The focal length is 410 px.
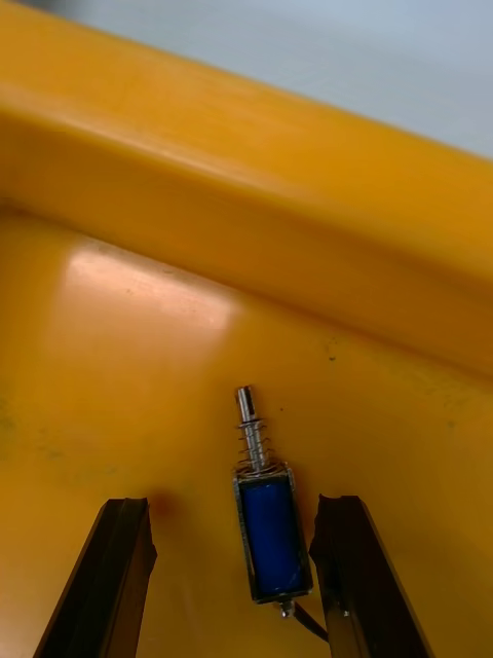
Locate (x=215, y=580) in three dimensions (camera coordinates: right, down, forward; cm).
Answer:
(-0.6, 7.4, 11.3)

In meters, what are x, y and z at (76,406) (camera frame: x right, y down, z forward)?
(-0.047, 0.026, 0.118)

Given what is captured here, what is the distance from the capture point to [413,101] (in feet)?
0.413

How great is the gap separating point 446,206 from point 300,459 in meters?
0.084

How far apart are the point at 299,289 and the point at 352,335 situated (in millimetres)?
32

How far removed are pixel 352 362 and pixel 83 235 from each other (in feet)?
0.289

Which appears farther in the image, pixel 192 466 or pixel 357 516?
pixel 192 466

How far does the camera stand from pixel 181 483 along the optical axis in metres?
0.115

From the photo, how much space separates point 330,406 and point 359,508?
29 mm

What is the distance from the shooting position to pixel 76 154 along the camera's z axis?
62 mm

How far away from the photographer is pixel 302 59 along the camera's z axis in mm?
128

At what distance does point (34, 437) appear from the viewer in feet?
0.385

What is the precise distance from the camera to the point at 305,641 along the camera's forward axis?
0.111 meters

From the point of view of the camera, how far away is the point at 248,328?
118 millimetres

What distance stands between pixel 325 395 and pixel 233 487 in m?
0.037

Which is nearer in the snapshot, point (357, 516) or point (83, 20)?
point (357, 516)

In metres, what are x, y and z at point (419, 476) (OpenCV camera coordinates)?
(0.052, 0.044, 0.113)

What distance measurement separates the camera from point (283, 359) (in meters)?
0.117

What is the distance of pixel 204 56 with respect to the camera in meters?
0.130

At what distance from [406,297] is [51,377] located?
0.099m
